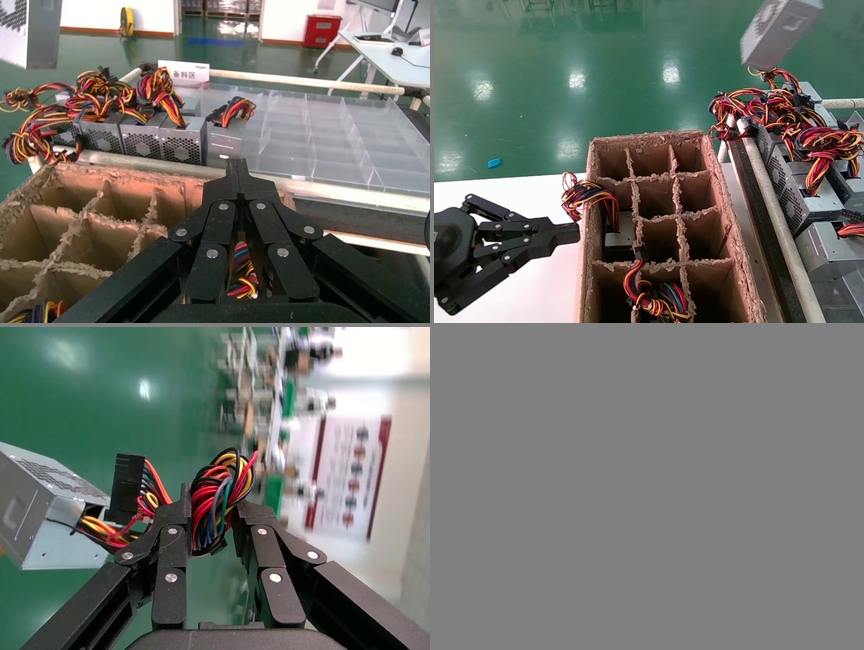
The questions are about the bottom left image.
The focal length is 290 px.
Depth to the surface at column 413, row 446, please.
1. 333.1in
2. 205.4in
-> 2
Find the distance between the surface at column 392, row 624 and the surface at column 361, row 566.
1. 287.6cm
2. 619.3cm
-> 2
